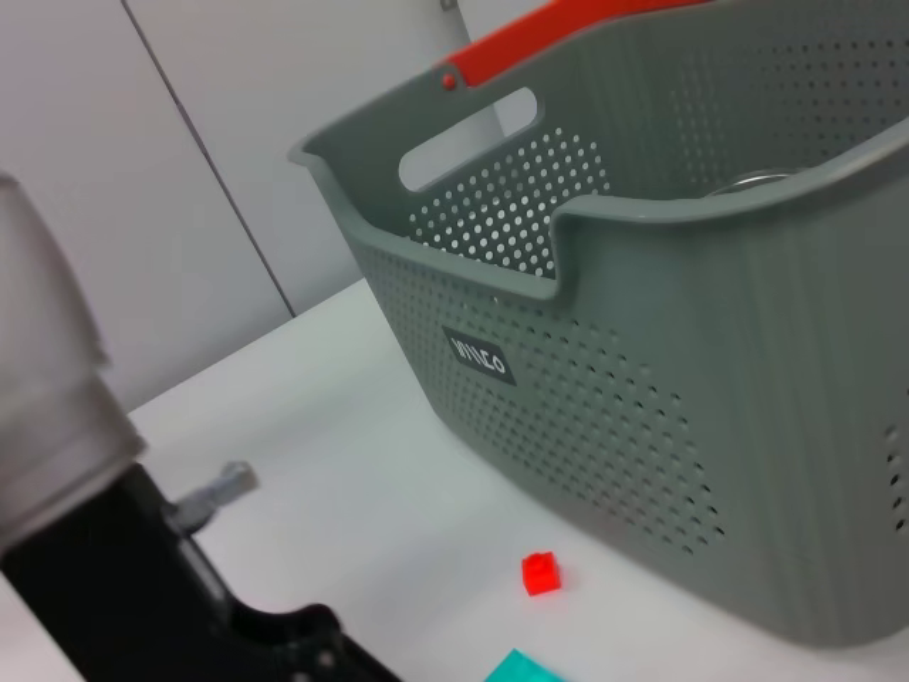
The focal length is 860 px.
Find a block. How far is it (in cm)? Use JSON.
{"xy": [540, 573], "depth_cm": 39.7}
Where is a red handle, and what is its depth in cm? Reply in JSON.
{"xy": [568, 29], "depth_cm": 55.7}
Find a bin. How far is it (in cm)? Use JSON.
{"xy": [682, 370], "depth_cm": 26.7}
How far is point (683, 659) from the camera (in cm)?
34.3
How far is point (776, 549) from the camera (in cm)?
29.0
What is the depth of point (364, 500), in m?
0.512
